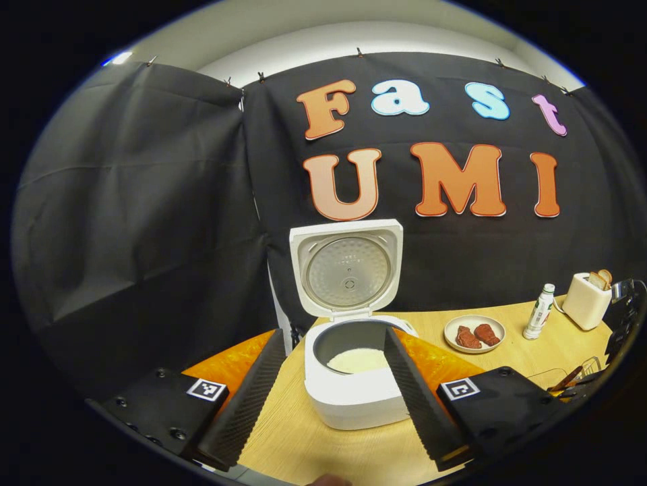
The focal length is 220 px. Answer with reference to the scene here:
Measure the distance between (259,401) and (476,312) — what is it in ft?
2.72

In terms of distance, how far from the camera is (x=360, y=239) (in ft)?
1.43

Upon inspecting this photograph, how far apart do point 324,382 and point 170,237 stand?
64.4cm

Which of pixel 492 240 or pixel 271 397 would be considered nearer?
pixel 271 397

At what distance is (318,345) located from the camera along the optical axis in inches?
16.75

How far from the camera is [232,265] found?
852mm

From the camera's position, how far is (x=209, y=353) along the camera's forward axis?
0.65 metres

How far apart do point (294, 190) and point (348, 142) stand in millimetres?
350

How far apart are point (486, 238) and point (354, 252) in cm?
53.8

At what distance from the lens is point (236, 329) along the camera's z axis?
815 millimetres

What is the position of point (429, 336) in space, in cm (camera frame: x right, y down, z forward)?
(33.3, 33.4, 56.1)

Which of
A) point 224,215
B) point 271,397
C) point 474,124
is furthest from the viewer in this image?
point 224,215

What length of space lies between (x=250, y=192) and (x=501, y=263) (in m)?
1.14

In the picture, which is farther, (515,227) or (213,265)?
(213,265)

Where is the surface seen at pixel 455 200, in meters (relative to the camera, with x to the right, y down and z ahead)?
(0.457, -0.172, 0.638)

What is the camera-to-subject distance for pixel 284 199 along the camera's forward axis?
38.82 inches

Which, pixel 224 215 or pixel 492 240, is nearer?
pixel 492 240

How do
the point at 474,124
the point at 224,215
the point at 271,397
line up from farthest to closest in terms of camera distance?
the point at 224,215 > the point at 474,124 > the point at 271,397

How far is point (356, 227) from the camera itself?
1.363 feet

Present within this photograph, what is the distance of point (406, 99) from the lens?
2.051 ft

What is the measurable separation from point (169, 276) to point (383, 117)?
100.3 centimetres

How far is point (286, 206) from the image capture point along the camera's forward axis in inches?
39.11

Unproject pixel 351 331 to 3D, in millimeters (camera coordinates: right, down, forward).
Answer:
(70, 255, 505)
